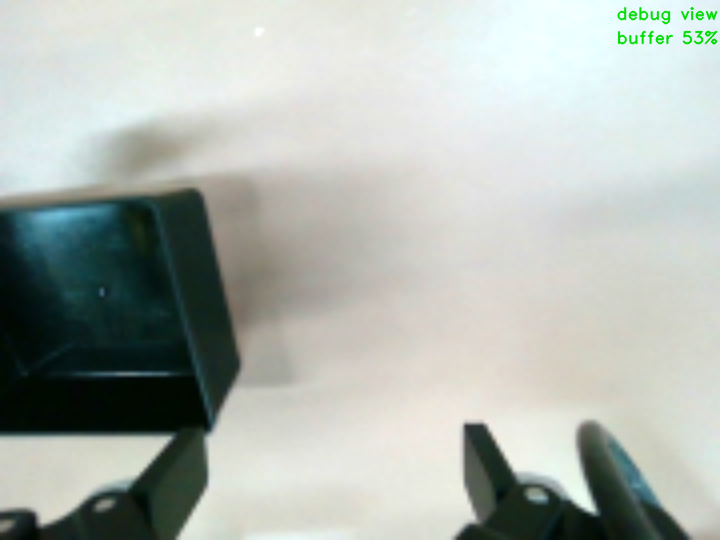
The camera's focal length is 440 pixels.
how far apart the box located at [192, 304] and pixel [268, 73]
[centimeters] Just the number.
22.4
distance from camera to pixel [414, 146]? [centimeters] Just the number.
41.1
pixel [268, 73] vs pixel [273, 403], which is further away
pixel [273, 403]
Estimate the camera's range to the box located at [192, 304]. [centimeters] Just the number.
39.3
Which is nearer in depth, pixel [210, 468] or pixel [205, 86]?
pixel [205, 86]
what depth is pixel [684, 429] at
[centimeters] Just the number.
48.3
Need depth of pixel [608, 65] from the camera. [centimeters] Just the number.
36.9
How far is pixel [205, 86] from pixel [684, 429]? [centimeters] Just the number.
62.6
